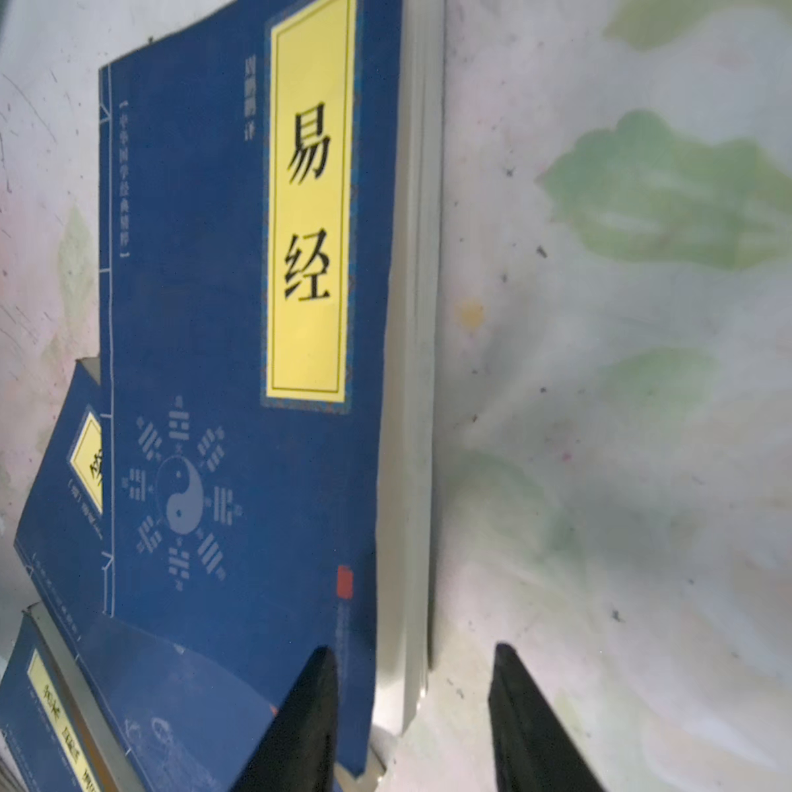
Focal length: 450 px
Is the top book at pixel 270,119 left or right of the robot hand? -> Looks like left.
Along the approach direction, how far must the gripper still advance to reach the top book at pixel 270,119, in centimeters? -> Something like 7.7 centimeters.
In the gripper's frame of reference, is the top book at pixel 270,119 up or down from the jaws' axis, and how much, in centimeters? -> The gripper should go 9.9 centimeters up.
